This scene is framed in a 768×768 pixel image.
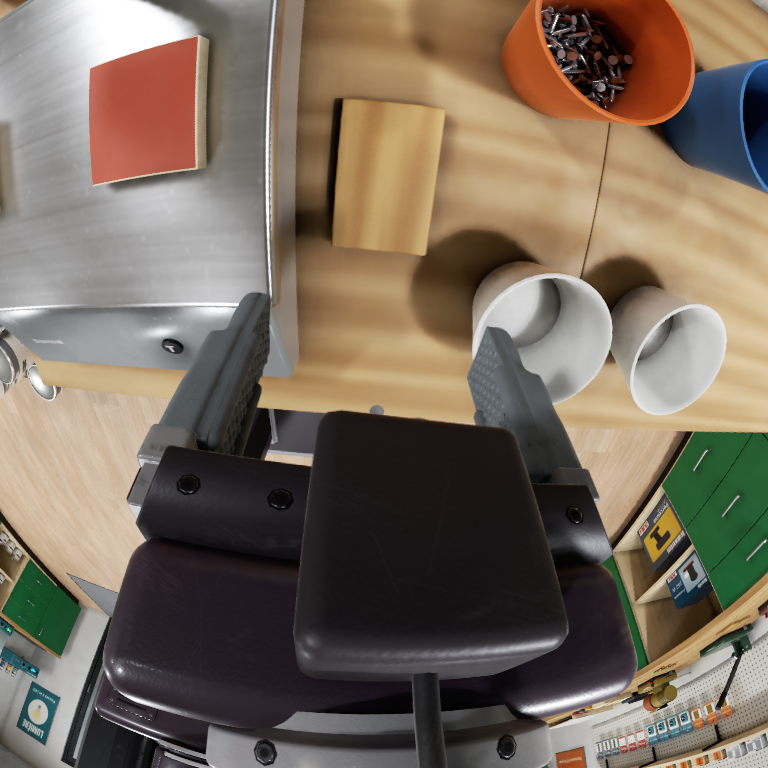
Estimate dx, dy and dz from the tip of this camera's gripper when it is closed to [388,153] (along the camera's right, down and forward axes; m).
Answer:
(0.006, -0.138, 0.077)

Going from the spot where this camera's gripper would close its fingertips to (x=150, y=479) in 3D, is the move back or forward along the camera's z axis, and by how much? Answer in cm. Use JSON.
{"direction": "back", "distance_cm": 8.4}

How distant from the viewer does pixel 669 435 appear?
1.518 meters

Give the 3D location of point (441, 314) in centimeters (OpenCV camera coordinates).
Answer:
(4.7, -5.7, 31.5)

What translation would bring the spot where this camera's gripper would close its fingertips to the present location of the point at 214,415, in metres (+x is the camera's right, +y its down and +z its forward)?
(-0.039, 0.027, -0.065)

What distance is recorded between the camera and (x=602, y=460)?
160.3 cm

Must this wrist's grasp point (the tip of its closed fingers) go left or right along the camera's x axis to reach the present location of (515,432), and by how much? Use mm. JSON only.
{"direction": "right", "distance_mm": 43}

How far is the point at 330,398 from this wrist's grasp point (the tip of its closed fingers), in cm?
21.6

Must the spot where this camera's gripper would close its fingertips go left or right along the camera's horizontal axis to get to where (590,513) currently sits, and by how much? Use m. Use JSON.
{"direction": "right", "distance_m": 0.049}

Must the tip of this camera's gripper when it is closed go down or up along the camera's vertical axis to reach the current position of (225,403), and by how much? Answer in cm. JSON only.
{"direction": "down", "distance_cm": 2.4}

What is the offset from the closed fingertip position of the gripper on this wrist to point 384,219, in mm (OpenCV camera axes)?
(4, -98, 103)

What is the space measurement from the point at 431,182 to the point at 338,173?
6.5 cm

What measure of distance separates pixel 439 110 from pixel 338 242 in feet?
0.393

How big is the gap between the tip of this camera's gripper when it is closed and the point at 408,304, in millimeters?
163

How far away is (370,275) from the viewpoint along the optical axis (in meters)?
0.299

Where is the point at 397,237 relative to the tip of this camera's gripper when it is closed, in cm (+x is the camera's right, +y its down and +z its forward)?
(1.3, -8.6, 11.0)

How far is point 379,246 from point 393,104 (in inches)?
4.10

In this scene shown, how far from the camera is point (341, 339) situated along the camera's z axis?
1.086ft

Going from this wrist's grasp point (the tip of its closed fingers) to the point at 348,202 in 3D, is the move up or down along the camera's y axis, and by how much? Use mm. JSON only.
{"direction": "up", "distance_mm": 109}

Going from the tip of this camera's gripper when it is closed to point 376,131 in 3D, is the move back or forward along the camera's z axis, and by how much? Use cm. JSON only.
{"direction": "forward", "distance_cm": 6.8}
